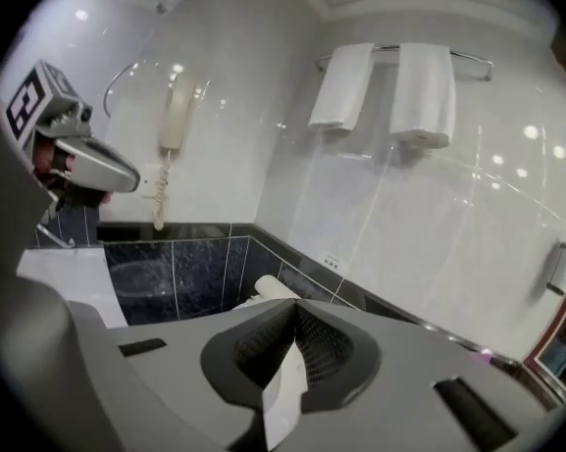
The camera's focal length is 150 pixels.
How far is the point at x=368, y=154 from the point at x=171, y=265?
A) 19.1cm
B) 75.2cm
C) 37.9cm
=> B
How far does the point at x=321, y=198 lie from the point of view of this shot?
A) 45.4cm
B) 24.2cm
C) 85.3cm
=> A
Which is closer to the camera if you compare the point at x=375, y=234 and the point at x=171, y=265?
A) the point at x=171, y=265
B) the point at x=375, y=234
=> B
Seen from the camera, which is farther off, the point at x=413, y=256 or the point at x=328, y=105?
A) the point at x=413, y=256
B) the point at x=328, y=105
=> B
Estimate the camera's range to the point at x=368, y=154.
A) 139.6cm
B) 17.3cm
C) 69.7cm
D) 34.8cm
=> D
